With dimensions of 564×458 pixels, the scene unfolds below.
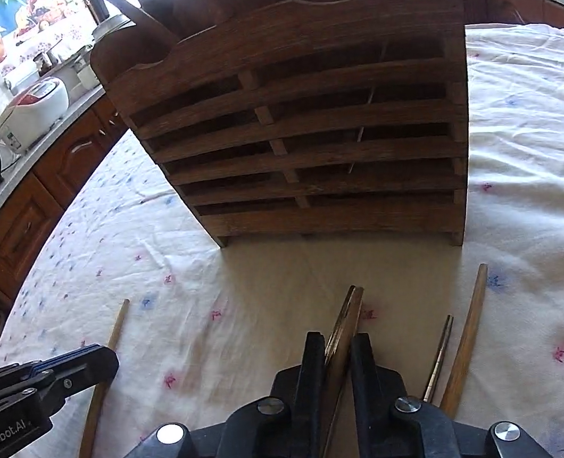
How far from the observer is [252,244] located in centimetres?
18.6

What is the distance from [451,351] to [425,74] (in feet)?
0.326

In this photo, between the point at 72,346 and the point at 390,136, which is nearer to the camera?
the point at 390,136

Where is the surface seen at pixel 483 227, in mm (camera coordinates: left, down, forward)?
(-95, -2, 136)

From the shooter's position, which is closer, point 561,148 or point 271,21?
point 271,21

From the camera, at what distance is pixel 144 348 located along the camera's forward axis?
0.540ft

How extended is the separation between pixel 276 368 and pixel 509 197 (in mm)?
143

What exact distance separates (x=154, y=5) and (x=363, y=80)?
0.411 feet

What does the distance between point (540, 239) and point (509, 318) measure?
4.6 cm

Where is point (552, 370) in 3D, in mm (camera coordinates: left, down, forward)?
(-98, 51, 82)

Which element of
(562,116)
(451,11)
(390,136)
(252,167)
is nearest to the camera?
(451,11)

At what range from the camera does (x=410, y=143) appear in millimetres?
109

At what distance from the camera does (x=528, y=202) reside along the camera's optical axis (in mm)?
133

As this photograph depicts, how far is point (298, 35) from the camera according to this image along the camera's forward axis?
90 mm

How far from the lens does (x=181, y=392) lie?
138 mm

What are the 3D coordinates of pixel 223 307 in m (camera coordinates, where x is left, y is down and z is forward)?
(0.030, 0.039, 0.163)

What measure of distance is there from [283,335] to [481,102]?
0.718 ft

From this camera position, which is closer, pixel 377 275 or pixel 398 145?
pixel 398 145

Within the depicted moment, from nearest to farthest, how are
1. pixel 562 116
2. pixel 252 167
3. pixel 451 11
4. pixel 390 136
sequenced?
pixel 451 11
pixel 390 136
pixel 252 167
pixel 562 116

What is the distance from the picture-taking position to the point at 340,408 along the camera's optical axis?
0.108 meters

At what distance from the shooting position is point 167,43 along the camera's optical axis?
13.3 cm

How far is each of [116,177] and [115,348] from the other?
253 mm

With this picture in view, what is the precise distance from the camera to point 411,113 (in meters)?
0.099
